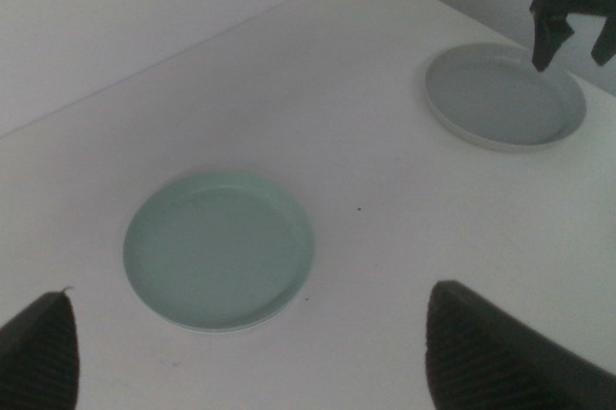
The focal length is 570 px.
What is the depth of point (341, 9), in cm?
81.6
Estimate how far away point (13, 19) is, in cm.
60.5
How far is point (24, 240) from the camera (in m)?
0.591
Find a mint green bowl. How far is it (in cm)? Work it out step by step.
Location: (217, 251)
Edge pixels: (123, 250), (313, 250)
Span in pixels = 313 - 123 = 190 px
Physical span: about 18.5 cm
Depth = focal length * physical span / span in pixels = 570 * 18.5 / 190 = 55.5 cm
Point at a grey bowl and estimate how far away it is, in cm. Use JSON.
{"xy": [502, 95], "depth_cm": 69.5}
